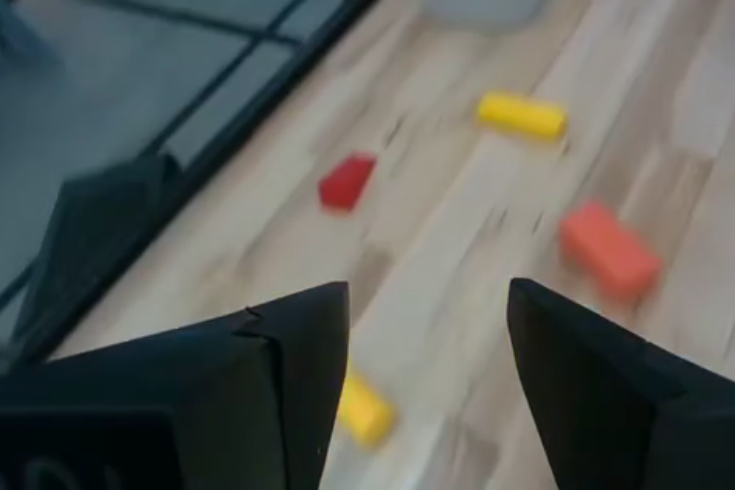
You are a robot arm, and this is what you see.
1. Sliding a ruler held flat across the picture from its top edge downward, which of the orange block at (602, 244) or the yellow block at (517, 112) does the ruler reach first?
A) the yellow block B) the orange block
A) the yellow block
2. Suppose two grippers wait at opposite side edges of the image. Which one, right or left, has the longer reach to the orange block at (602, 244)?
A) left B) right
A) left
